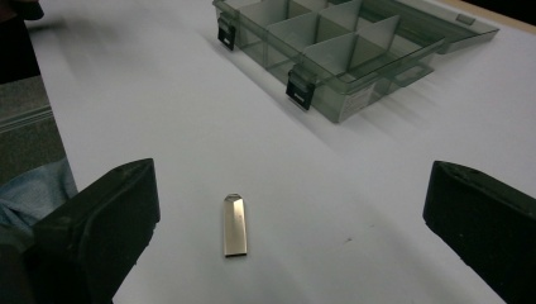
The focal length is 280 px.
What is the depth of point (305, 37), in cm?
27.4
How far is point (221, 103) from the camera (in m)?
0.240
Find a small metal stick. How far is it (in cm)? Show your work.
Pixel: (233, 227)
Edges: (224, 225), (245, 225)
Size in the image = 245 - 224 = 21 px
Physical size: about 1.3 cm
Distance from the camera = focal length * physical size / size in the image = 280 * 1.3 / 21 = 17.3 cm
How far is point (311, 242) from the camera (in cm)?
16.0
